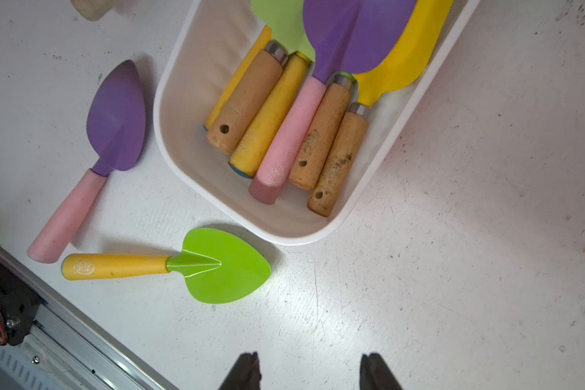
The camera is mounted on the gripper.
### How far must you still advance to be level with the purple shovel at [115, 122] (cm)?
Around 21.8 cm to go.

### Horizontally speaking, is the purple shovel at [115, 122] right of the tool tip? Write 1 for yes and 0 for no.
0

